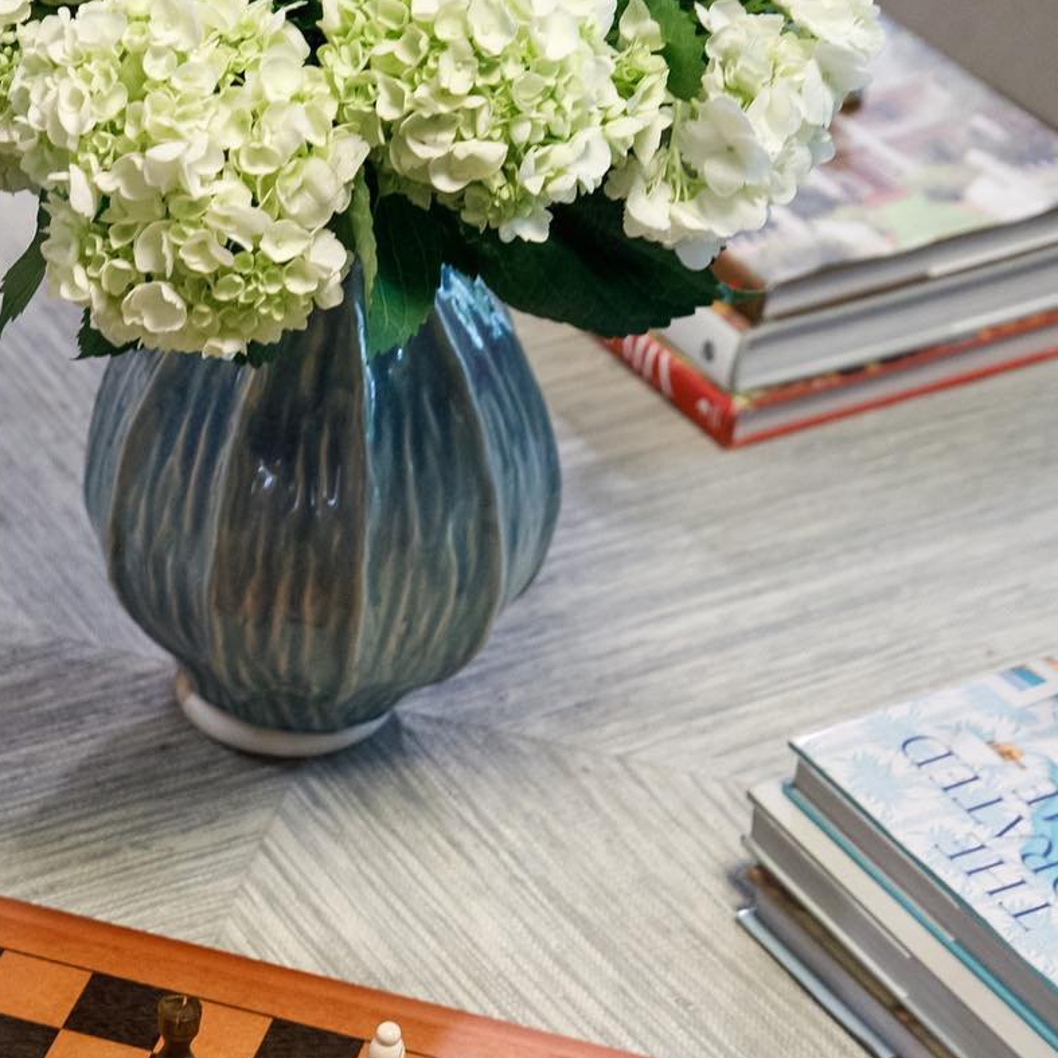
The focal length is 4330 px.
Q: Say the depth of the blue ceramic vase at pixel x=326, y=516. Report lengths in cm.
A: 174.5 centimeters
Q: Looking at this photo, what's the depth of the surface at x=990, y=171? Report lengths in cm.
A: 208.3 centimeters
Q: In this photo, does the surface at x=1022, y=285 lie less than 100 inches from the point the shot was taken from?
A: yes
